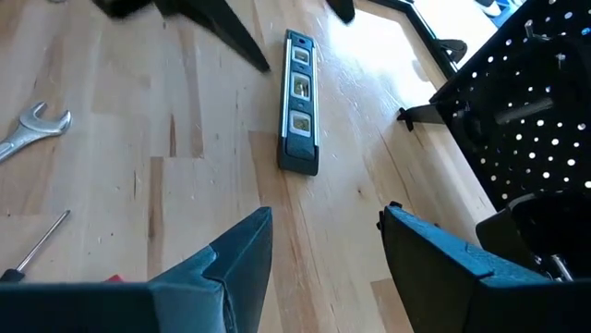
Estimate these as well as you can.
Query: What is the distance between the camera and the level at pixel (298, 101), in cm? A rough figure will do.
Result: 33 centimeters
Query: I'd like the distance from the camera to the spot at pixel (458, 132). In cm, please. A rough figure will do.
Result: 41 centimeters
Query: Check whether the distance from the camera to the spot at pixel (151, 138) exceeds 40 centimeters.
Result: No
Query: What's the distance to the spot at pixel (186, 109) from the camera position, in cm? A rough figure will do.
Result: 28 centimeters
